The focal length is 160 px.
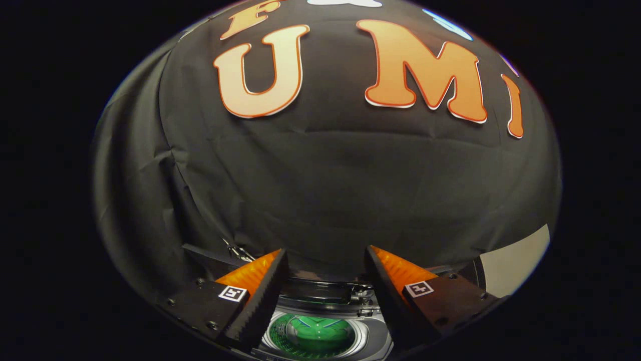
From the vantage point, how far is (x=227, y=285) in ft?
0.215

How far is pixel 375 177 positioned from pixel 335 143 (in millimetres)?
147

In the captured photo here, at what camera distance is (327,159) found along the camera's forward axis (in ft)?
1.361

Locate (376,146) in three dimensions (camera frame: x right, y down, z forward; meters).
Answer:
(0.125, -0.103, 0.367)

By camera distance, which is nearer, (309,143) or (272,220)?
(309,143)

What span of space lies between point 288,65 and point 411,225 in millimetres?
658

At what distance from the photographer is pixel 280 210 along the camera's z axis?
0.561 m

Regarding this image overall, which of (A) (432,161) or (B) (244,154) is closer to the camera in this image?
(A) (432,161)

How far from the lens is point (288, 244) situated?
2.202ft

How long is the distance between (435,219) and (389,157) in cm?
32.6

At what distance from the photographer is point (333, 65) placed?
0.858 feet

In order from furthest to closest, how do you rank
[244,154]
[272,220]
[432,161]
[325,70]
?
[272,220] > [244,154] > [432,161] > [325,70]

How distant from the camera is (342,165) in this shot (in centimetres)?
41.6

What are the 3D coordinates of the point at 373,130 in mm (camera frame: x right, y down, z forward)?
(113, -144, 345)

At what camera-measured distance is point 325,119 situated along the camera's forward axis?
351 millimetres

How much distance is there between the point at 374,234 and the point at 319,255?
11.82 inches

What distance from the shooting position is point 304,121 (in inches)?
14.26
